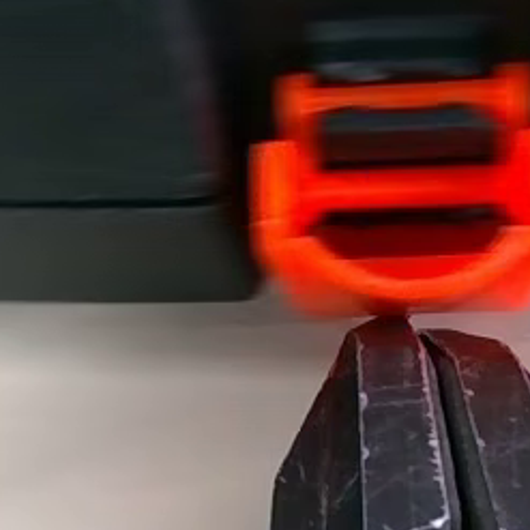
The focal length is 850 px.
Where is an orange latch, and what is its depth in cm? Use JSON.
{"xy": [380, 232], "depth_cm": 8.7}
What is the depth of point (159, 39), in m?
0.070
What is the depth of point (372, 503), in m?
0.064
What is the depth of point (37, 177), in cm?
8.4
